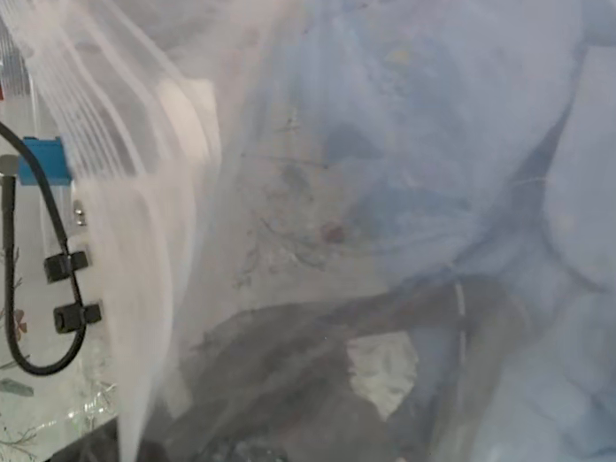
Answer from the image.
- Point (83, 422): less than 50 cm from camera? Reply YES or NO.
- YES.
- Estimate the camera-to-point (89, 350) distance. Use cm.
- 28.8 cm.
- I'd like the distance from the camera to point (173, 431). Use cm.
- 16.3 cm.
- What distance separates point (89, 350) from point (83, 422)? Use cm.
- 3.1 cm.
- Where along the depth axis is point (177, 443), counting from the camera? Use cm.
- 17.6 cm.
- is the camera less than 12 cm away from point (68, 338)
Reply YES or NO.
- NO.
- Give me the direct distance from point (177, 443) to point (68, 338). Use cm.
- 13.9 cm.
